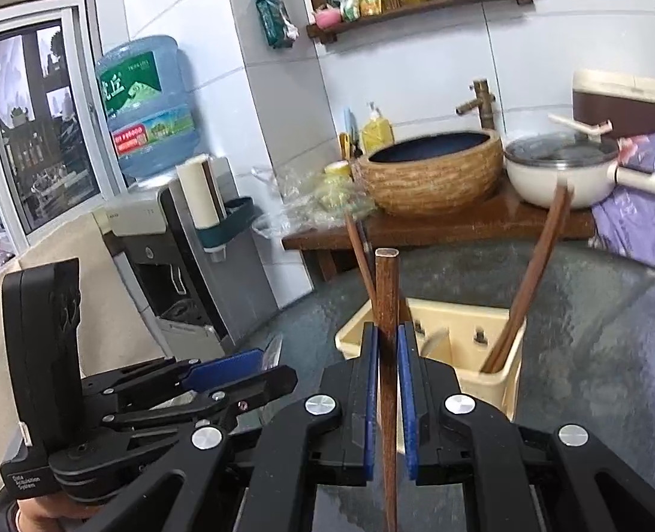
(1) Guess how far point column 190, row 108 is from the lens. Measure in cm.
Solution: 101.4 cm
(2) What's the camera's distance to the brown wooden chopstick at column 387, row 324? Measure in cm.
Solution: 12.4 cm
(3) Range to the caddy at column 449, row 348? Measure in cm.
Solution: 30.7 cm
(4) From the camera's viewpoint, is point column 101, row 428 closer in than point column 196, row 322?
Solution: yep
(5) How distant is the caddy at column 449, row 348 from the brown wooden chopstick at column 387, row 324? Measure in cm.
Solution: 20.9 cm
